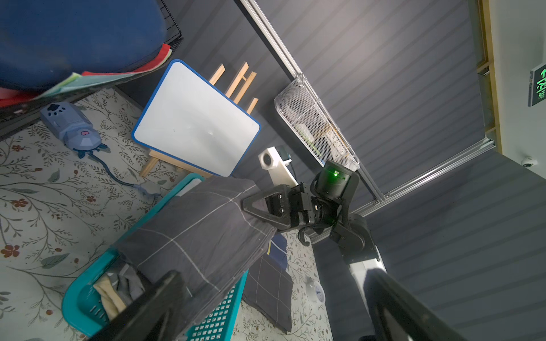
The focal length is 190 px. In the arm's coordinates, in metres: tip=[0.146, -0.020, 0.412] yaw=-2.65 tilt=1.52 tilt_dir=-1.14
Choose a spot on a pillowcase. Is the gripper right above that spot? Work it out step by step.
Pillowcase: at (200, 236)
Going straight down, the gripper lands: below the image
Offset right in the image ~ 0.013 m
Offset up in the image ~ 0.109 m
Image right, in the arm's axes = (cos(yaw), sin(yaw)) = (cos(-2.65), sin(-2.65)) = (-0.882, -0.472)
Image up, in the arm's axes = (-sin(yaw), cos(yaw)) = (0.472, -0.882)
Move = offset right * image right + offset up * image up = 0.013 * (-0.882, -0.472) + 0.109 * (0.472, -0.882) = (0.040, -0.102) m
Goal = tip + move = (0.146, -0.020) + (0.040, -0.102) = (0.186, -0.122) m
Distance to move = sqrt(0.040**2 + (-0.102)**2) = 0.110 m
Lined up (within 0.02 m)? 0.110 >= 0.02, so no
